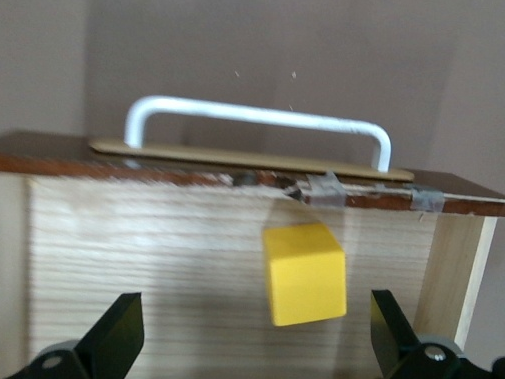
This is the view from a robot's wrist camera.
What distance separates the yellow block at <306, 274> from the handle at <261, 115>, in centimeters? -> 10.3
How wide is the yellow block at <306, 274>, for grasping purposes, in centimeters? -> 5.1
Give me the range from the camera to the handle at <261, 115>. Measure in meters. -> 0.236
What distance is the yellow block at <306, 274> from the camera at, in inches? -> 9.5
